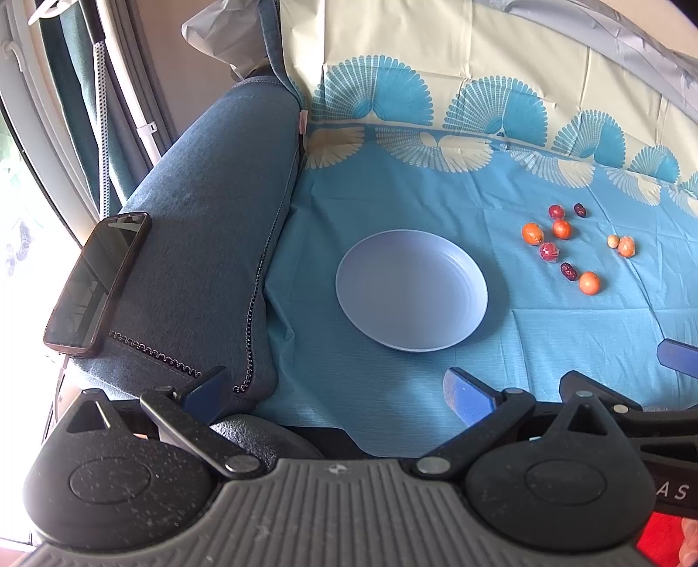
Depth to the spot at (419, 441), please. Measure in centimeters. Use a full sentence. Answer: The spot at (419, 441) appears at a camera distance of 31.4 centimetres.
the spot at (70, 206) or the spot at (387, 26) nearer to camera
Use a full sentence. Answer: Looking at the spot at (70, 206) and the spot at (387, 26), what sits nearer the lens is the spot at (387, 26).
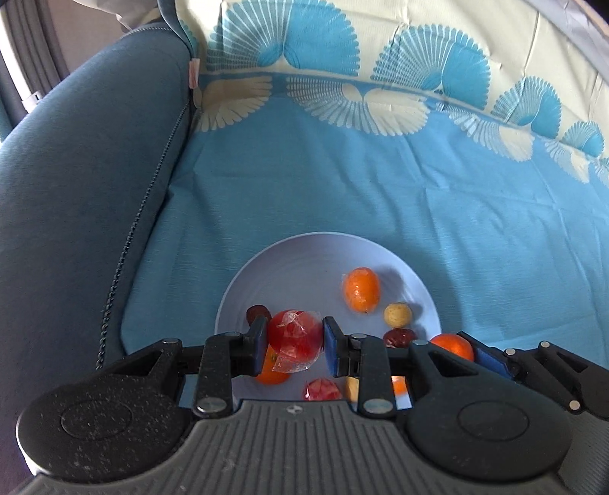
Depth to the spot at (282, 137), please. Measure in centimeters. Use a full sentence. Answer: The spot at (282, 137) appears at a camera distance of 39.2 centimetres.
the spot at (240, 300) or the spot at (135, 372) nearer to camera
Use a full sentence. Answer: Looking at the spot at (240, 300) and the spot at (135, 372), what sits nearer the lens is the spot at (135, 372).
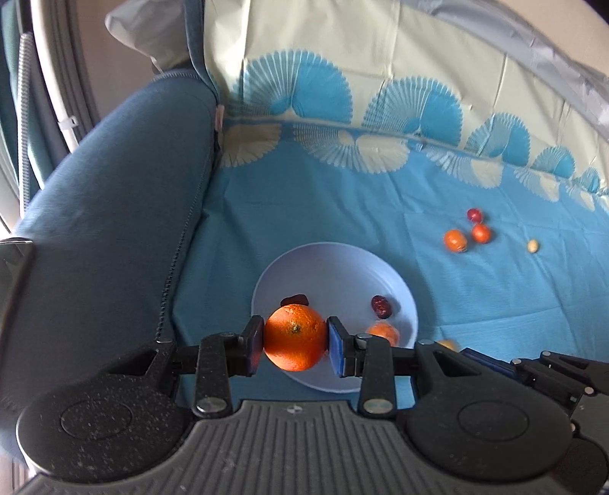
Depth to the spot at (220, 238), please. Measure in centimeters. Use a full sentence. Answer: The spot at (220, 238) appears at a camera distance of 40.4 centimetres.
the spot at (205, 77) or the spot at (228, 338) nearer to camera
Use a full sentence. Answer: Looking at the spot at (205, 77) and the spot at (228, 338), what sits nearer the lens is the spot at (228, 338).
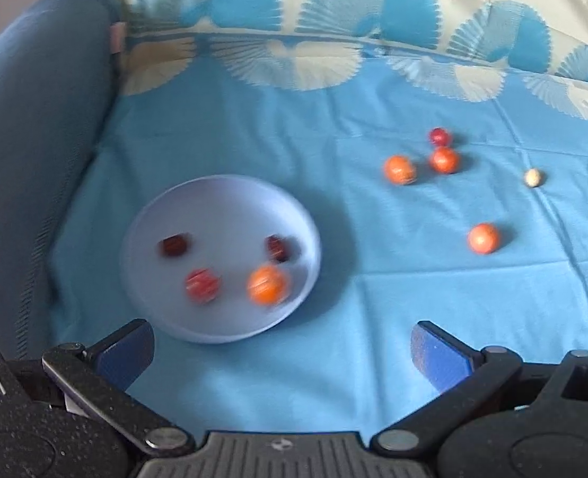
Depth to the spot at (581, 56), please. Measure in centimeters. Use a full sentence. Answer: The spot at (581, 56) appears at a camera distance of 66.3 centimetres.
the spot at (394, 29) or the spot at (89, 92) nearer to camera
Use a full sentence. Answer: Looking at the spot at (394, 29) and the spot at (89, 92), what sits nearer the lens is the spot at (89, 92).
